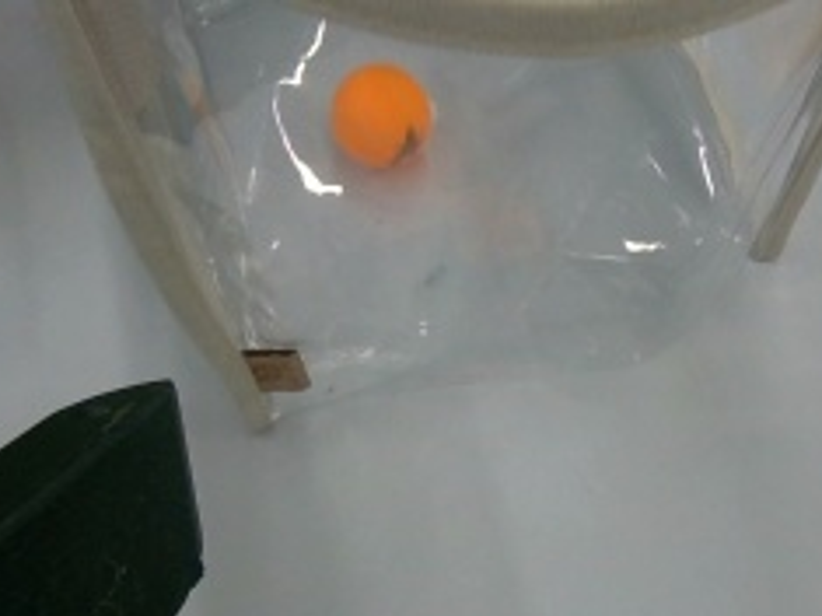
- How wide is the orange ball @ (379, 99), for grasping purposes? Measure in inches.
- 1.6 in
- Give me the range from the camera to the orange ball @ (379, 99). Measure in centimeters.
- 30.7 cm
